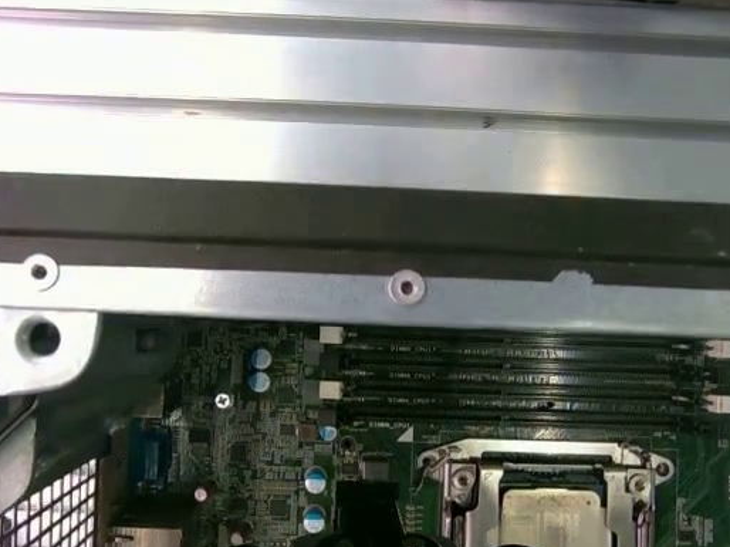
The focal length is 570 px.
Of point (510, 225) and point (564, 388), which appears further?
point (564, 388)

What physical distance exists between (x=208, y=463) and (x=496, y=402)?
0.381 feet

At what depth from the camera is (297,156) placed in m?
0.254

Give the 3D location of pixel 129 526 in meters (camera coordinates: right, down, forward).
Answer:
(-0.080, 0.086, 0.184)

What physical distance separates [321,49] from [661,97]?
0.159 meters

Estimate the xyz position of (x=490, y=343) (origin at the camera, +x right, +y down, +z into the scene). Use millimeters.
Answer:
(50, 28, 227)

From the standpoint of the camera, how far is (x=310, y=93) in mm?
256

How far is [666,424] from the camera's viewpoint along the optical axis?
0.229 metres

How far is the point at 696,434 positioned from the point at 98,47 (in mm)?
300

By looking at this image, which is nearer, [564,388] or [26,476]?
[26,476]

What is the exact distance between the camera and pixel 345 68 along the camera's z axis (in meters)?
0.258

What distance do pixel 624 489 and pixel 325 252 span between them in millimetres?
200

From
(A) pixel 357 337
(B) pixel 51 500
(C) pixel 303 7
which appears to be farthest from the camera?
(C) pixel 303 7

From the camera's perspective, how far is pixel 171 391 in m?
0.205

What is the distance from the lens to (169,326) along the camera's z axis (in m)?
0.157

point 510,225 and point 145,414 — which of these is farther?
point 145,414

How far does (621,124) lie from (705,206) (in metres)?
0.210

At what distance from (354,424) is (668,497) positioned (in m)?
0.129

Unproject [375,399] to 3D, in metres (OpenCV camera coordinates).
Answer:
(0.004, 0.050, 0.222)

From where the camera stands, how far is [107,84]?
24.6 cm

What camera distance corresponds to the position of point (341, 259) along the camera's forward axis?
0.252 feet

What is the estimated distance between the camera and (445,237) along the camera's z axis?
77 millimetres

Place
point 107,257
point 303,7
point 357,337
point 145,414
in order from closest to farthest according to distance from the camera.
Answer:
point 107,257, point 145,414, point 357,337, point 303,7
